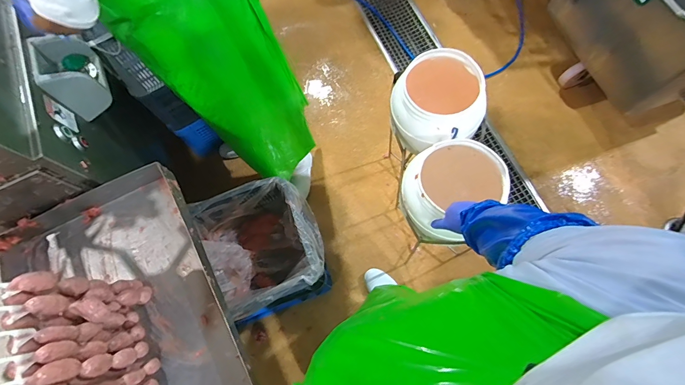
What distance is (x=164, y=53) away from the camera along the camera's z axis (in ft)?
2.588

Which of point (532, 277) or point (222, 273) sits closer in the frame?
point (532, 277)

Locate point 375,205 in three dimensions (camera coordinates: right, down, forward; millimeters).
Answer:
(145, 59, 1507)

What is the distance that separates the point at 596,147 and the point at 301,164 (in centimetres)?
129.8

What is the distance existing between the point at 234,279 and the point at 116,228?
432 mm

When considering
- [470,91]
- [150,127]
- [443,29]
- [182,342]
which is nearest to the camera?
[182,342]

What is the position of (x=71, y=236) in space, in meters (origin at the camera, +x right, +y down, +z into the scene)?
(-0.687, 0.111, 0.857)

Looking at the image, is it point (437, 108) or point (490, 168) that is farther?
point (437, 108)

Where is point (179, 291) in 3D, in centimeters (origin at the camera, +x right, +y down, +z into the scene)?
(-39.0, 23.6, 81.0)

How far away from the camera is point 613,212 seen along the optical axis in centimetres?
145.0

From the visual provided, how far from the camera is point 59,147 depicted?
0.758 m

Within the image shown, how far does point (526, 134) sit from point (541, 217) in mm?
1291

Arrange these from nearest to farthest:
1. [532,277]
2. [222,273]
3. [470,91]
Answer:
[532,277] < [470,91] < [222,273]

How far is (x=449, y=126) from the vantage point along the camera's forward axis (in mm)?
892

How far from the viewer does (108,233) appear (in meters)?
0.862

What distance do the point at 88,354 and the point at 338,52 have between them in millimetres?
1679

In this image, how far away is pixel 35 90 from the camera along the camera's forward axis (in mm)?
764

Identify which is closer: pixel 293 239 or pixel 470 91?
pixel 470 91

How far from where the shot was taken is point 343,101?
5.547ft

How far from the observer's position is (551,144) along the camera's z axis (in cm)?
150.9

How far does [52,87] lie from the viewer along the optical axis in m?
0.796

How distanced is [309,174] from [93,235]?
2.730ft

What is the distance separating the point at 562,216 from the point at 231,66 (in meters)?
0.832
